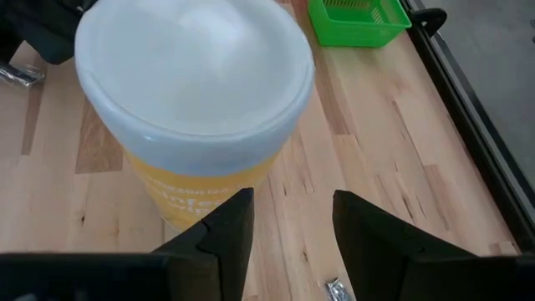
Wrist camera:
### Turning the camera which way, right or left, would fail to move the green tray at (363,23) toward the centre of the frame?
left

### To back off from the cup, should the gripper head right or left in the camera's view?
right

